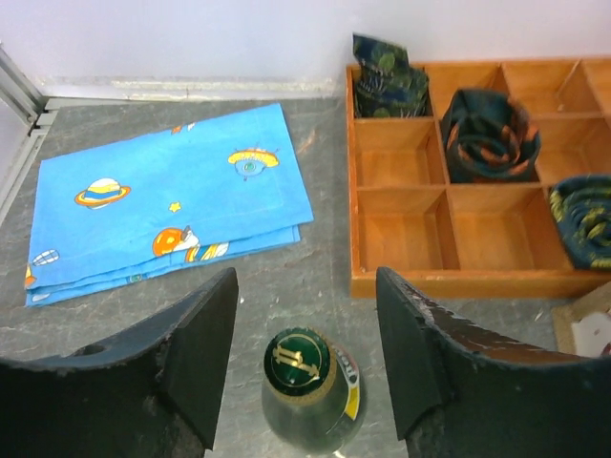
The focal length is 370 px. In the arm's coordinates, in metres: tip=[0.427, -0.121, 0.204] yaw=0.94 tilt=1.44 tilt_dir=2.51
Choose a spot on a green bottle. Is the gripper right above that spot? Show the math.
Green bottle: at (315, 398)
Going straight down, the gripper lands at: (320, 370)
Offset right in the picture: about 0.002 m
Offset up in the picture: about -0.044 m
Picture right, in the arm's axes = (cos(yaw), sin(yaw)) = (cos(0.94), sin(0.94)) = (0.590, 0.808)
Picture up, in the arm's axes = (-sin(yaw), cos(yaw)) = (-0.808, 0.590)
Move = offset right * picture right + offset up * picture up = 0.002 * (0.590, 0.808) + (-0.044) * (-0.808, 0.590) = (0.037, -0.024) m
Goal = tip + move = (0.427, -0.121) + (0.037, -0.024) = (0.464, -0.145) m
Distance to move = sqrt(0.037^2 + (-0.024)^2) = 0.044 m
Lined up (within 0.02 m)? 0.044 >= 0.02, so no
